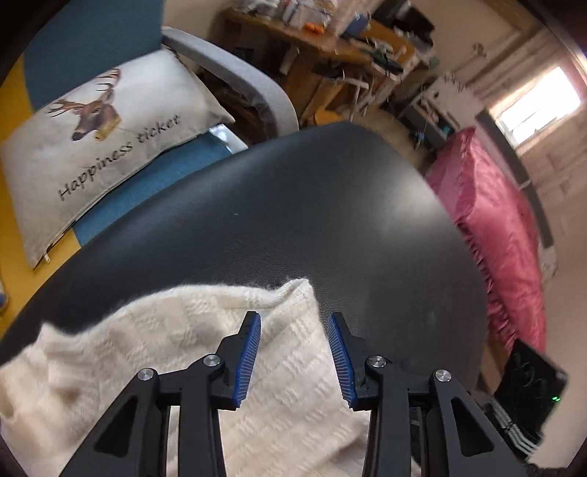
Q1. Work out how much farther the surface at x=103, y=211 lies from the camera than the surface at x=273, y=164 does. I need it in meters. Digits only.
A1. 0.054

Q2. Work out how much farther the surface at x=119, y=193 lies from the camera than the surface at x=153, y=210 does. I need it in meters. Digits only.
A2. 0.144

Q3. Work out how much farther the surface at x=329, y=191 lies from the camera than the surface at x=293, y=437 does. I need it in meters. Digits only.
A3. 0.120

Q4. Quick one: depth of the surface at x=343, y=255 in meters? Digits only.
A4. 0.236

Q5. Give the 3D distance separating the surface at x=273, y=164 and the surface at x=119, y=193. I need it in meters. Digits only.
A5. 0.311

